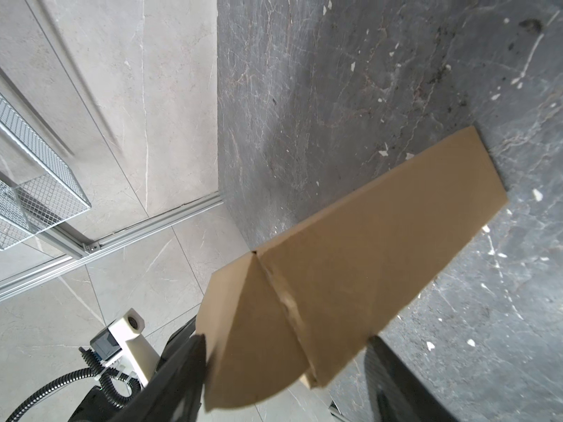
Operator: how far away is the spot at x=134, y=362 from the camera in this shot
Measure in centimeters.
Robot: About 29.3 cm
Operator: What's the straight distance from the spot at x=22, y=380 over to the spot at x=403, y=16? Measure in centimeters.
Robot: About 97.6 cm
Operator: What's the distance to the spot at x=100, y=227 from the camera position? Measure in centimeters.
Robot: About 68.4 cm
